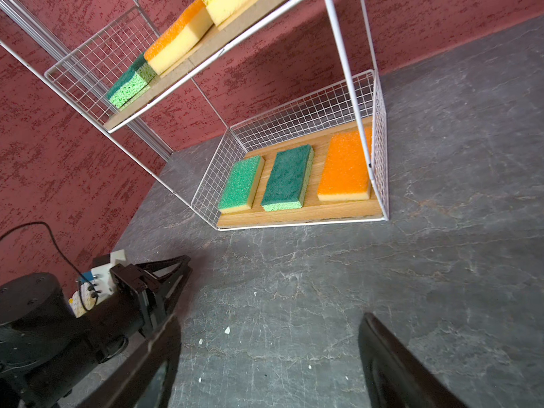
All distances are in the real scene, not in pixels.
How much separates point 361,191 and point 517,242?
0.146 metres

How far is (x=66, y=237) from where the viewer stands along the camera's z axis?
24.36 inches

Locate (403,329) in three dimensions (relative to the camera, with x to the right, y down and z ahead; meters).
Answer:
(0.126, 0.113, 0.227)

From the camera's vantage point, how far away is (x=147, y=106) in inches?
9.52

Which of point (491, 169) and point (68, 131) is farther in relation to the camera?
point (68, 131)

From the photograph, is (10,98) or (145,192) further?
(145,192)

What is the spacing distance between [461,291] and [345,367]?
0.129 metres

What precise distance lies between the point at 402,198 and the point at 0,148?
85.5 cm

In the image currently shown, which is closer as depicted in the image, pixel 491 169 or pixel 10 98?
pixel 491 169

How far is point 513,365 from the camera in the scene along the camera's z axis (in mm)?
183

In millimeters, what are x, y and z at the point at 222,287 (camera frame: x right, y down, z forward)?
(-81, 125, 370)

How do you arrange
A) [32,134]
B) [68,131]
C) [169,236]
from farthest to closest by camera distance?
[68,131] > [32,134] > [169,236]

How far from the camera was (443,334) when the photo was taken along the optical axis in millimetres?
211

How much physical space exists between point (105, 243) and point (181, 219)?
338 millimetres

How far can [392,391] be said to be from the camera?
0.077 m

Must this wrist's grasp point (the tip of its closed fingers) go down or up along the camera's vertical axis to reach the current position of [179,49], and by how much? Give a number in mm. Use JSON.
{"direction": "up", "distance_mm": 177}

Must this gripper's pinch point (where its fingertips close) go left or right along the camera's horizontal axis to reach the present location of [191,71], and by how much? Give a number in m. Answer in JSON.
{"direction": "left", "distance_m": 0.063}

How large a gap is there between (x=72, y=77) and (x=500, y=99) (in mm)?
978

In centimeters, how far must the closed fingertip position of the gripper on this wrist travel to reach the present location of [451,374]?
20.0

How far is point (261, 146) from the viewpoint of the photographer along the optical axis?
1.737ft

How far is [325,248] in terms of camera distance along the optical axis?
315 millimetres

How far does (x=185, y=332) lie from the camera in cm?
35.8

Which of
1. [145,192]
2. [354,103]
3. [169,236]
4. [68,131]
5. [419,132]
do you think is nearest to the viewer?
[354,103]

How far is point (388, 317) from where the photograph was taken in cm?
23.8

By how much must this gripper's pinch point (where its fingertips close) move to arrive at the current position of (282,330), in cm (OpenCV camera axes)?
(1.6, 9.7, 19.0)

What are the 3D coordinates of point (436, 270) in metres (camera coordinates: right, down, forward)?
(0.167, 0.063, 0.240)

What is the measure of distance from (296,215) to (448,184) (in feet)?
0.630
